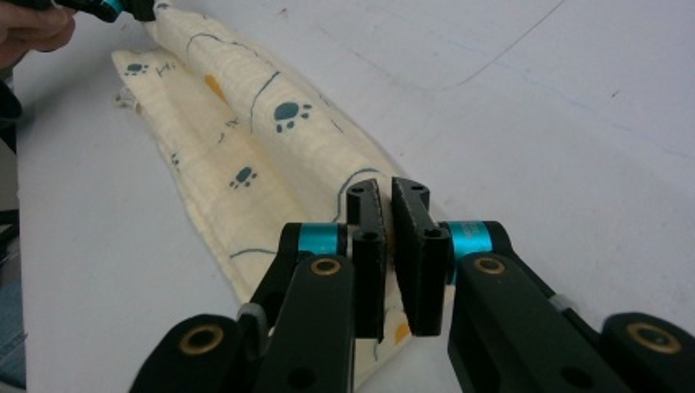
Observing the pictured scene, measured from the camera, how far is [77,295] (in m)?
0.207

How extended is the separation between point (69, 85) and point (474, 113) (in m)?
0.386

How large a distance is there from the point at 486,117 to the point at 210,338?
15.3 centimetres

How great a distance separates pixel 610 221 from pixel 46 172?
374 millimetres

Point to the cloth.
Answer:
(248, 138)

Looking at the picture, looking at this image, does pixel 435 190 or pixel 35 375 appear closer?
pixel 435 190

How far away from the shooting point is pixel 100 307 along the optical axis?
19.6 centimetres

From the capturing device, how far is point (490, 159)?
15.6cm

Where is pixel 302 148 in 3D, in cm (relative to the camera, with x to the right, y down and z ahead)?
(-1.9, -2.1, 15.6)

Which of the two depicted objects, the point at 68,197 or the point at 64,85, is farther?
the point at 64,85

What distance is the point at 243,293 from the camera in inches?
6.54

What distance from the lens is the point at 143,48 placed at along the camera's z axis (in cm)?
32.8

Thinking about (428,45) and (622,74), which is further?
(428,45)

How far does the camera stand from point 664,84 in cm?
14.5

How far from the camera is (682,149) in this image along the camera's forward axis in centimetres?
13.1

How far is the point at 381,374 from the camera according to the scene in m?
0.127

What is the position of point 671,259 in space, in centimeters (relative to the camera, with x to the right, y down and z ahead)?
(10.7, 2.1, 11.7)

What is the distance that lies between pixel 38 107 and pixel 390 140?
37.6 cm
